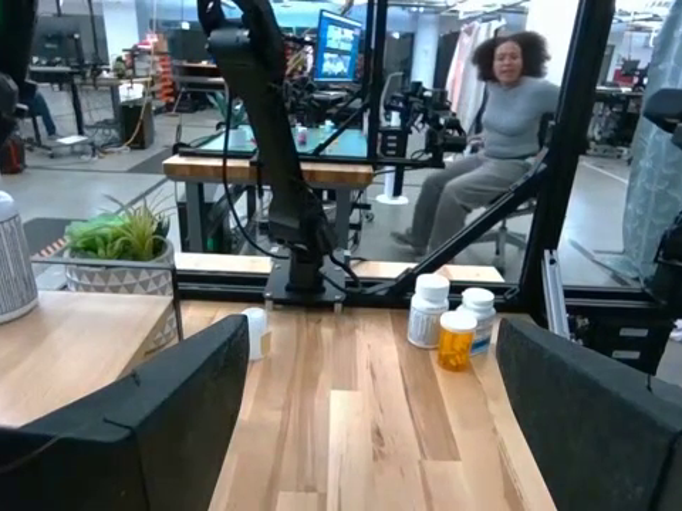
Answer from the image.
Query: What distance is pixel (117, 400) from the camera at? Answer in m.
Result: It's roughly 0.064 m from the lens.
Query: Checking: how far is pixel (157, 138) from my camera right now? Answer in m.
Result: 5.476 m, roughly.
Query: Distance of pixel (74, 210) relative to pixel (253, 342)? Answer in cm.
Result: Just about 350.9 cm.
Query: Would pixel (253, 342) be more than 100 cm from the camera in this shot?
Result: no
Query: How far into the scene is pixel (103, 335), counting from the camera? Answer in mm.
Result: It's 379 mm away.
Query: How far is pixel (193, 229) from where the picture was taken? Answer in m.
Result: 1.900 m from the camera.
